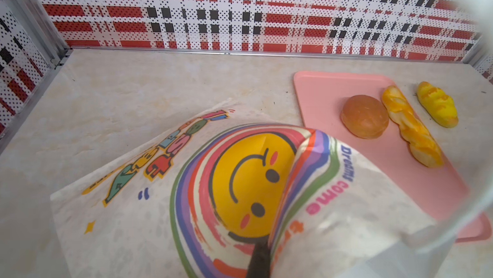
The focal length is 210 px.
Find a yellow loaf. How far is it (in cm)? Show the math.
Location: (425, 149)
Endpoints: (384, 90), (437, 167)
Apparent size = √((437 − 384)² + (167 − 90)²) = 93 px
Actual size ≈ 18.3 cm
Depth = focal length × actual size ÷ apparent size = 210 × 18.3 ÷ 93 = 41.3 cm
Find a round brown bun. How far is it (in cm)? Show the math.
Location: (365, 120)
Endpoints: (355, 135), (374, 98)
Apparent size = √((374 − 355)² + (135 − 98)²) = 42 px
Actual size ≈ 8.3 cm
Depth = focal length × actual size ÷ apparent size = 210 × 8.3 ÷ 42 = 41.5 cm
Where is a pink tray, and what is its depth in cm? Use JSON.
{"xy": [437, 189], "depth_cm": 38.1}
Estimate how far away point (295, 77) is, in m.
0.513
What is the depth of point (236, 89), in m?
0.475
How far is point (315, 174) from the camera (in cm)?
10.2
